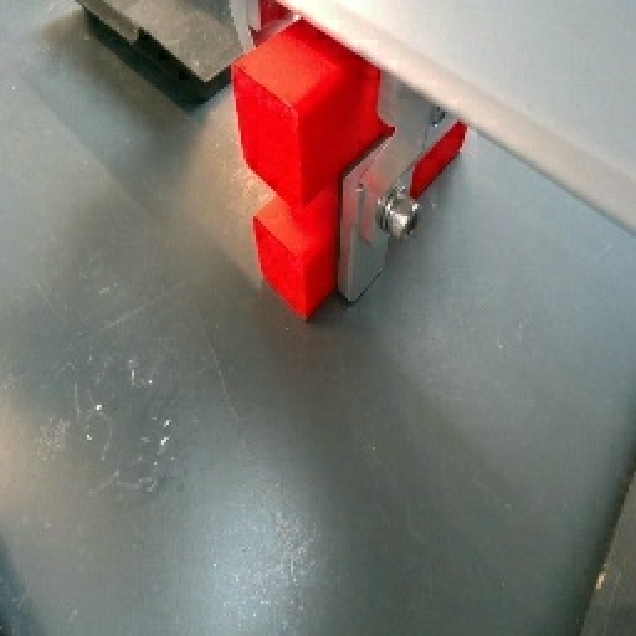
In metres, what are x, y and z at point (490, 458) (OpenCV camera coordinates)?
(0.054, 0.032, 0.116)

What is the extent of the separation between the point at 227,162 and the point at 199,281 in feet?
0.170

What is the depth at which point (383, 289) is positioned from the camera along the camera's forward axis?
0.473 feet

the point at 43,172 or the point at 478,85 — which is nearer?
the point at 478,85

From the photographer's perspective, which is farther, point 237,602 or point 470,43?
point 237,602

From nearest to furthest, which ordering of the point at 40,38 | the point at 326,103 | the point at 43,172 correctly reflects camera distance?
the point at 326,103, the point at 43,172, the point at 40,38

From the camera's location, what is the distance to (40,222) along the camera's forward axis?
0.163 meters

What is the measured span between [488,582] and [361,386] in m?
0.054

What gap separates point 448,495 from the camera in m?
0.112

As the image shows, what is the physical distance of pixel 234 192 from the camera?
6.61 inches

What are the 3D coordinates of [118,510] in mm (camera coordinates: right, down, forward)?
(-56, 42, 112)

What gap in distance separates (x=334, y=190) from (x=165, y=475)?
0.083 meters

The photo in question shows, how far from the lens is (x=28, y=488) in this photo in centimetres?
11.6

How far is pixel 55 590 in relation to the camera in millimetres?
104

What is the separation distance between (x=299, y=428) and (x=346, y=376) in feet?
0.068

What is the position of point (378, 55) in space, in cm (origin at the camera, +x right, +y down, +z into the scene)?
(1.4, -4.1, 8.0)

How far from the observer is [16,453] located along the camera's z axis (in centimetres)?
12.0

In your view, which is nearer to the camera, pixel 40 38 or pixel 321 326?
pixel 321 326

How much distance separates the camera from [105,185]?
17.2 centimetres

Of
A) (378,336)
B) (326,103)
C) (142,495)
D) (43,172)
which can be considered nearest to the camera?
(326,103)

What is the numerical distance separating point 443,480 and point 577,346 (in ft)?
0.205

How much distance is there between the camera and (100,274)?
0.494 feet
